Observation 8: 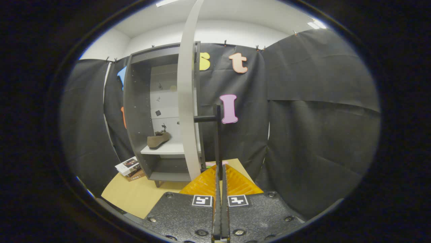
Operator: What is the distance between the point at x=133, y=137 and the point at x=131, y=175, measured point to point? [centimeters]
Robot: 16.0
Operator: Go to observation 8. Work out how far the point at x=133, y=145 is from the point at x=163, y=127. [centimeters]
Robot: 10.5
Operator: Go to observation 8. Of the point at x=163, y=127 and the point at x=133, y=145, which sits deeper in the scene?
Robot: point at x=163, y=127
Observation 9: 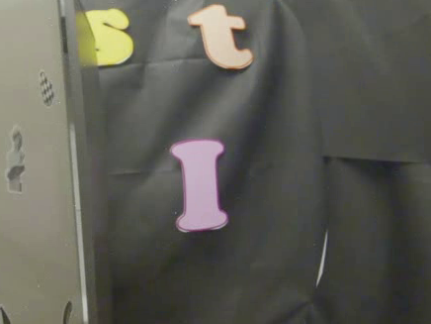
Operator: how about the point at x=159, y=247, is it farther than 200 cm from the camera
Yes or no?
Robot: No.
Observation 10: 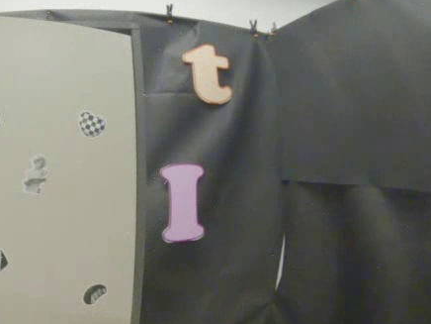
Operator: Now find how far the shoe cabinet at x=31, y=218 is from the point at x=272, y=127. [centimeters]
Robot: 126.0
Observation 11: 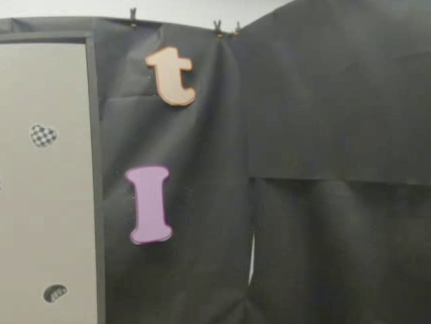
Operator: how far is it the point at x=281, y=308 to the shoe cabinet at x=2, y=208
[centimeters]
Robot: 131.6
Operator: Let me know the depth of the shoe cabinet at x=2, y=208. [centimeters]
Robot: 46.1
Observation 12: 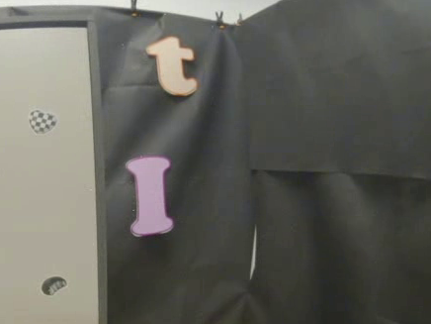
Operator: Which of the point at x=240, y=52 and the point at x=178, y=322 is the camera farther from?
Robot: point at x=240, y=52
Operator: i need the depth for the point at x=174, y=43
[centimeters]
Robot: 136.3
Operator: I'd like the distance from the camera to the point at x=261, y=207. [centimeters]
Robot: 150.9
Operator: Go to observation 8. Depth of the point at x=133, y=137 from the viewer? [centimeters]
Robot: 16.5
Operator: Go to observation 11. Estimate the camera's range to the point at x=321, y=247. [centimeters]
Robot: 124.9
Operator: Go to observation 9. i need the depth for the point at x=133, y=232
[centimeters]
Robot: 104.9
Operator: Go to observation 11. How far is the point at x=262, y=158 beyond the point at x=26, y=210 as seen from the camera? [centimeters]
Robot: 102.3
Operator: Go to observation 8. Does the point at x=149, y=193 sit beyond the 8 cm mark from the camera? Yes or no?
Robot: Yes.
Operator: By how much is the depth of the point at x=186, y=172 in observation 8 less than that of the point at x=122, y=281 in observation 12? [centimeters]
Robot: 94.1
